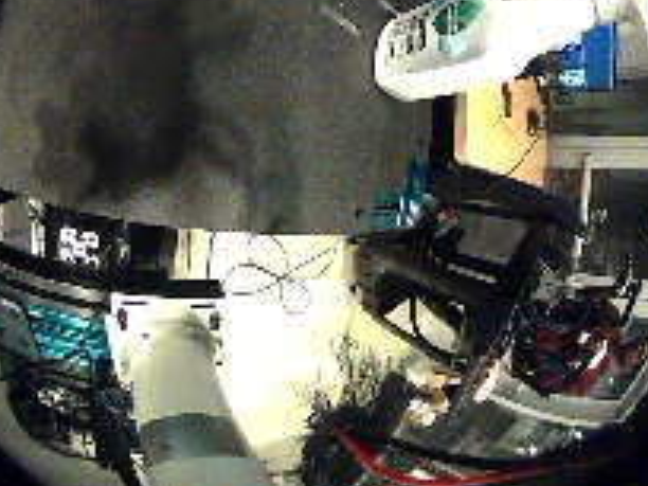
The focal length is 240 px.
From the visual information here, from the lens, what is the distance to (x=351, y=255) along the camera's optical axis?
4.876 ft

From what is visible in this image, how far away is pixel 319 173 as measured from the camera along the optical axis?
207 millimetres

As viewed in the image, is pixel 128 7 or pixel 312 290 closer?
pixel 128 7

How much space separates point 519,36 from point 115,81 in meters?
0.28

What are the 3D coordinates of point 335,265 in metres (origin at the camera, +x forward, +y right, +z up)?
(1.444, 0.064, -0.131)

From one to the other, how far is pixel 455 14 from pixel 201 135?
0.751 ft

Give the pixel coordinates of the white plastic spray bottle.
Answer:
(522,27)

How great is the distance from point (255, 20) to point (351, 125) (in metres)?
0.13

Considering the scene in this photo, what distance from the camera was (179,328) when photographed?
0.848ft

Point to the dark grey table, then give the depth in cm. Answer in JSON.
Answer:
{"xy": [189, 61], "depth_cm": 11.7}

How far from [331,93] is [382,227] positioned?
172mm

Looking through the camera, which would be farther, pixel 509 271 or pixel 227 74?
pixel 509 271

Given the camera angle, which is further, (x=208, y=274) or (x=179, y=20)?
(x=208, y=274)

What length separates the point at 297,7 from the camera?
5.40 inches

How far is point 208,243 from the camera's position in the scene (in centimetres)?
100.9

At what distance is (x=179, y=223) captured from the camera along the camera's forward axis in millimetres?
160

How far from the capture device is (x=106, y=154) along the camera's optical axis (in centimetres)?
11.4

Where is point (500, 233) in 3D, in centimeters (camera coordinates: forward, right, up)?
(187.4, 152.7, -4.2)

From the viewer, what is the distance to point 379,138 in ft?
0.77
